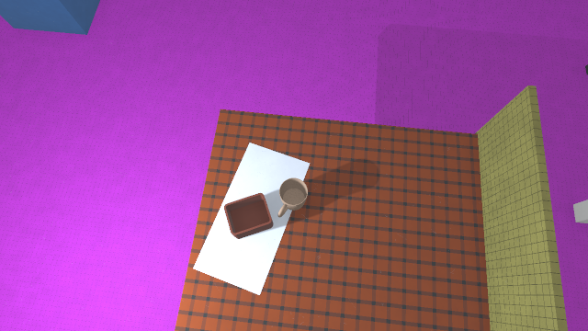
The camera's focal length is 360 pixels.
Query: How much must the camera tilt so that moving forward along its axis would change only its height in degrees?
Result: 20 deg
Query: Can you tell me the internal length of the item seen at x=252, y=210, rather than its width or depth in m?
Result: 0.112 m
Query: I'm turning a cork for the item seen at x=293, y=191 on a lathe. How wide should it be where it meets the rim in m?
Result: 0.081 m
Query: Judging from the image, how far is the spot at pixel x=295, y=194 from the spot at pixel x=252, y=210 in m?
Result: 0.145 m
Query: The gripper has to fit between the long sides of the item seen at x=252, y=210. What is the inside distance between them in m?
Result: 0.086 m
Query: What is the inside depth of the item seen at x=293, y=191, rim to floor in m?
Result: 0.087 m
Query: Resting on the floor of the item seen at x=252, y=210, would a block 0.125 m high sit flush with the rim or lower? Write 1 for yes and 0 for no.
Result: 0
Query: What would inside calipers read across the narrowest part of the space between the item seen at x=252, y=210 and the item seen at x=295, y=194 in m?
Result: 0.020 m
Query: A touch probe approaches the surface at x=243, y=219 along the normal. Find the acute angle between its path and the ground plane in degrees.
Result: 90 deg
